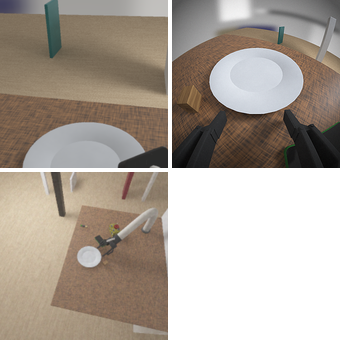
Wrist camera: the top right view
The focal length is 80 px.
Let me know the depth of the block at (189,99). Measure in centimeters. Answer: 10.7
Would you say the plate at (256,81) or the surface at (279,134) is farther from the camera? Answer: plate at (256,81)
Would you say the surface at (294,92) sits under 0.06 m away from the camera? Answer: no
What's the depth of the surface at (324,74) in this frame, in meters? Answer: 0.197
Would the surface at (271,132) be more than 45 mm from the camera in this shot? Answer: yes
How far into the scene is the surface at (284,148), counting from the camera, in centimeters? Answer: 9.0
